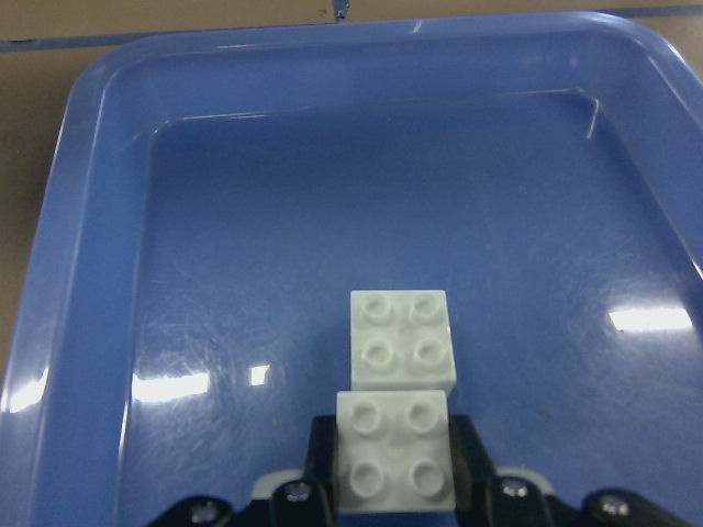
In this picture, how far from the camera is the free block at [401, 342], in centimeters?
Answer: That's 16.2 centimeters.
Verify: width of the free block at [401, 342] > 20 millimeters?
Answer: Yes.
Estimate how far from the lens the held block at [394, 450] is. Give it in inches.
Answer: 5.6 inches from the camera.
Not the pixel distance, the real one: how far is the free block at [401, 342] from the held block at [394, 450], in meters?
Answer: Around 0.034 meters, point to point.
